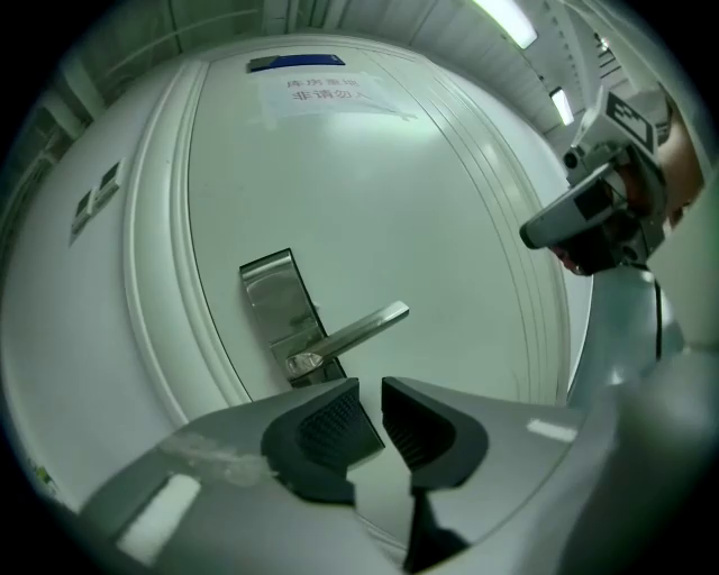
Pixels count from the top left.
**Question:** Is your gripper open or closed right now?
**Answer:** Slightly open

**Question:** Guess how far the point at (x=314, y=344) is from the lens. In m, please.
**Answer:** About 0.190 metres.

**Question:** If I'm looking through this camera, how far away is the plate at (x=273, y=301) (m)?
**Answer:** About 0.186 metres.

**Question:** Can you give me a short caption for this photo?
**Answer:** A gripper faces a pale door with a metal lever handle and a paper sign with red writing.

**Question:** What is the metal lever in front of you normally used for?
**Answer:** Opening the door

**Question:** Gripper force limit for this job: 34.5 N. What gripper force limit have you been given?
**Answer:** The gripper force limit is 34.5 N.

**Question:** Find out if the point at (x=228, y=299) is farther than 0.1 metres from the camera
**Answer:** Yes.

